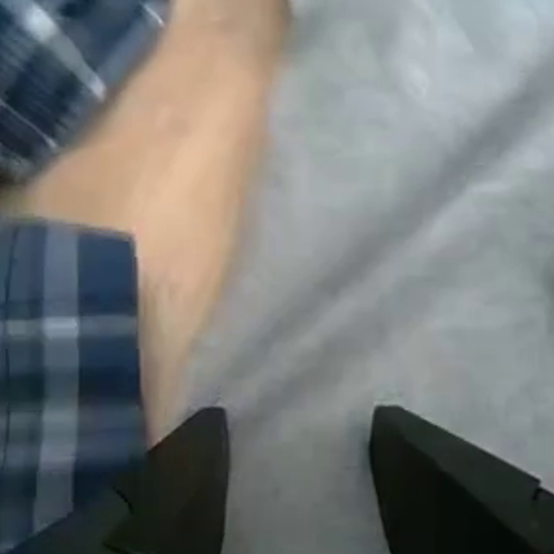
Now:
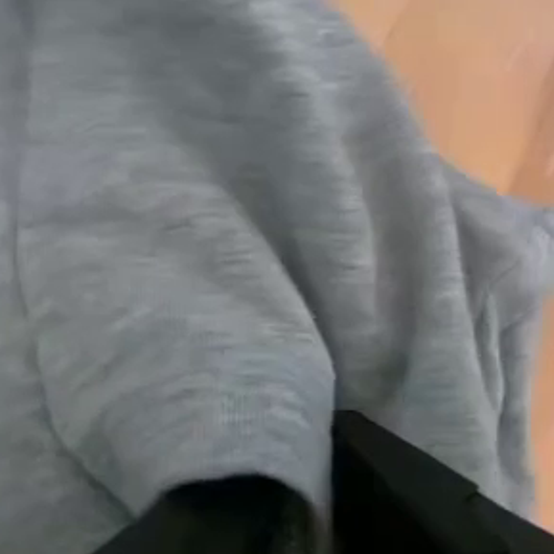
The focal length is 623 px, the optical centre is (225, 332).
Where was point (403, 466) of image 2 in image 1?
on the gripper
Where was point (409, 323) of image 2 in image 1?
out of view
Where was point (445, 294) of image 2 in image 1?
out of view
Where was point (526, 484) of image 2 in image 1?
out of view
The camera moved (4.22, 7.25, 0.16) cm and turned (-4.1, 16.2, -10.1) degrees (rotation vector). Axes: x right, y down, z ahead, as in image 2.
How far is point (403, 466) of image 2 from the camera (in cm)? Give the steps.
In image 1: it moves with the camera, so can't triangulate
Depth ~ 7.8 cm
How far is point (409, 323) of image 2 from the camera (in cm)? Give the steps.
In image 1: out of view, so can't triangulate
Depth ~ 11.9 cm
